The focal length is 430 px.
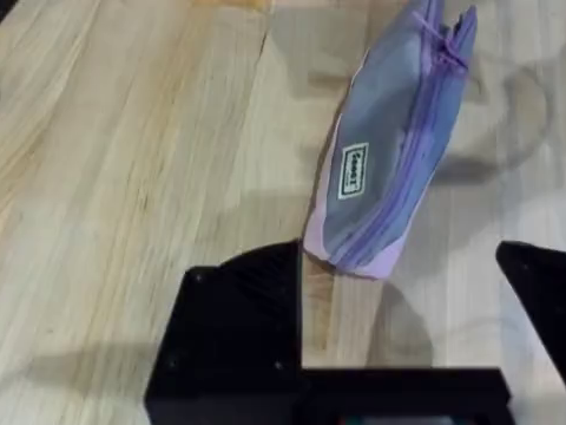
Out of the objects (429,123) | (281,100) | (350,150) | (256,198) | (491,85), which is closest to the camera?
(429,123)

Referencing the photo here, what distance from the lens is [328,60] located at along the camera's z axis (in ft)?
1.271

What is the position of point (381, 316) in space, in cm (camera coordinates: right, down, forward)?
(7.3, 7.8, 31.5)

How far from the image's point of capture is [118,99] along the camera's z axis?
1.118ft

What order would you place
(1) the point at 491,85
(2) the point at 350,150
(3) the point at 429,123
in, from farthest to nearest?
(1) the point at 491,85, (2) the point at 350,150, (3) the point at 429,123

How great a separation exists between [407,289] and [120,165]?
0.234 meters

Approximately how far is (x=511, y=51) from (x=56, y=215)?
44.3 centimetres

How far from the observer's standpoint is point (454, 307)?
327mm

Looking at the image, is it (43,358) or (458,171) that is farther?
(458,171)

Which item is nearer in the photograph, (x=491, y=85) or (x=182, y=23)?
(x=182, y=23)

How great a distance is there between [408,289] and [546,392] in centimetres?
13.0

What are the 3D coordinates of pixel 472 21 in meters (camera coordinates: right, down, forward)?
(0.133, -0.133, 0.296)

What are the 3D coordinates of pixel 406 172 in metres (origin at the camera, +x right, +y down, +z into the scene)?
(0.075, -0.024, 0.257)

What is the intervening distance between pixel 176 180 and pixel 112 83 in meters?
0.096

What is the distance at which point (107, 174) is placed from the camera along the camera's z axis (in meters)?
0.319

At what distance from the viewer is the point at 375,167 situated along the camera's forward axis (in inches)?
10.96

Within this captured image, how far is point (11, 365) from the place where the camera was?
26.9cm

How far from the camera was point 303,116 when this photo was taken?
14.30 inches

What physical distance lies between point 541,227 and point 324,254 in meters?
0.205

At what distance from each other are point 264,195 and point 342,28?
0.187 metres

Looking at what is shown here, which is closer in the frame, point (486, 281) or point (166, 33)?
point (486, 281)

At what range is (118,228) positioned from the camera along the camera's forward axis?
1.007 ft

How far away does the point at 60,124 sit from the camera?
32.6 centimetres
